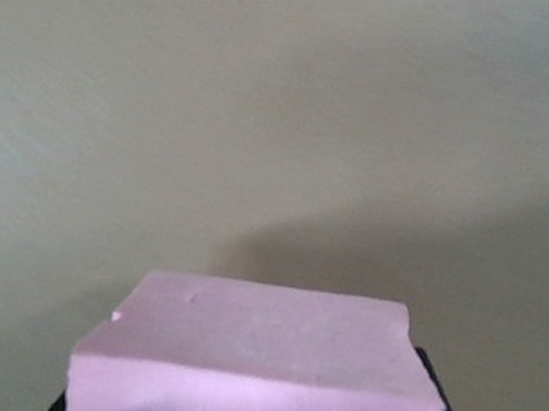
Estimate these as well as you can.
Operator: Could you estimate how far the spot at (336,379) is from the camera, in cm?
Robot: In this image, the depth of the spot at (336,379) is roughly 12.1 centimeters.
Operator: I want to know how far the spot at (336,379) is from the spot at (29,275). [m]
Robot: The segment joining the spot at (336,379) and the spot at (29,275) has a length of 0.124 meters.
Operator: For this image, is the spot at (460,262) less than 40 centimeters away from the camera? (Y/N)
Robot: Y
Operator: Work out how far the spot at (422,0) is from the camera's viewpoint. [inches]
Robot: Measured from the camera, the spot at (422,0) is 8.0 inches away.
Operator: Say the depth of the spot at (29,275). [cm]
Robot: Looking through the camera, the spot at (29,275) is about 21.2 centimeters away.
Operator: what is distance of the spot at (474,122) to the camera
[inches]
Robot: Measured from the camera, the spot at (474,122) is 8.2 inches away.
